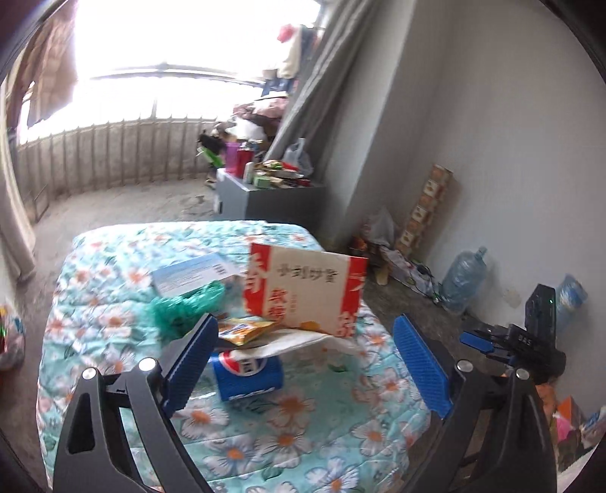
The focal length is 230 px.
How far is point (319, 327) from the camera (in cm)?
33.9
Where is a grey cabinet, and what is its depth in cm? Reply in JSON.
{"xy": [273, 197], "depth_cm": 113.1}
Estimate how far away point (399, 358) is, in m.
0.379
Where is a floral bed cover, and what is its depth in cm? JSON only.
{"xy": [114, 303], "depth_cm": 28.1}
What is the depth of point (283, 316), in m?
0.333
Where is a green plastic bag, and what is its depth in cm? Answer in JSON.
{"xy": [186, 307], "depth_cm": 28.5}
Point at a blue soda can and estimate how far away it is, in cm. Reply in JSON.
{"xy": [248, 374], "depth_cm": 23.1}
